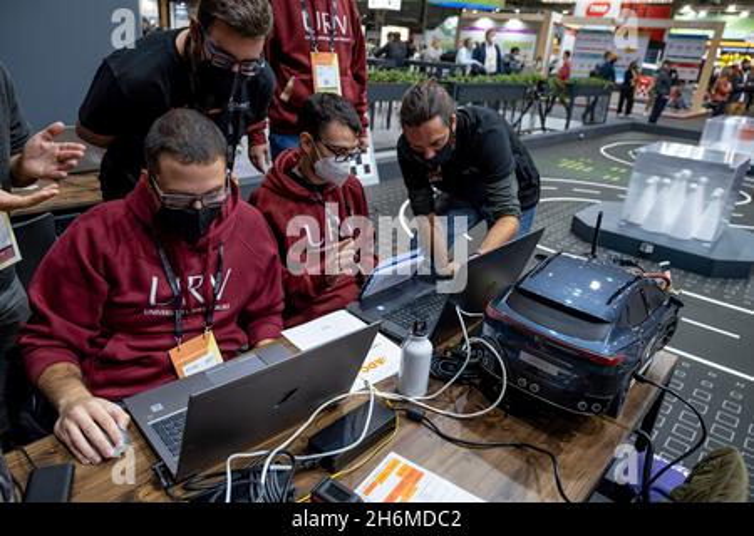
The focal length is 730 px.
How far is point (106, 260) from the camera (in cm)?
155.0
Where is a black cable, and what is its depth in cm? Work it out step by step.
Pixel: (490, 446)
Opposite edges: (396, 409), (558, 473)
Span in the image = √((558 − 396)² + (473 − 409)²) = 174 px
Actual span ≈ 33.7 cm
Depth = focal length × actual span ÷ span in the image = 730 × 33.7 ÷ 174 = 141.4 cm
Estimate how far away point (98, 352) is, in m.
1.587
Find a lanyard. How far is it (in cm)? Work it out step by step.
Pixel: (180, 295)
Opposite edges: (158, 243), (180, 344)
Span in the image = √((180 − 158)² + (344 − 243)²) = 103 px
Actual span ≈ 22.6 cm
Depth = focal length × actual span ÷ span in the image = 730 × 22.6 ÷ 103 = 160.2 cm
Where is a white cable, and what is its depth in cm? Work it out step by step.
Pixel: (369, 417)
Opposite edges: (228, 478), (500, 357)
Span in the image = √((500 − 228)² + (478 − 357)²) = 298 px
Actual span ≈ 60.0 cm
Depth = focal length × actual span ÷ span in the image = 730 × 60.0 ÷ 298 = 147.0 cm
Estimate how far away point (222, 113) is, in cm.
204.2
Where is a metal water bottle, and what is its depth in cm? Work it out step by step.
Pixel: (414, 362)
Opposite edges: (411, 396), (419, 322)
Span in the image = √((419 − 411)² + (396 − 322)²) = 74 px
Actual span ≈ 15.0 cm
Depth = focal length × actual span ÷ span in the image = 730 × 15.0 ÷ 74 = 148.0 cm
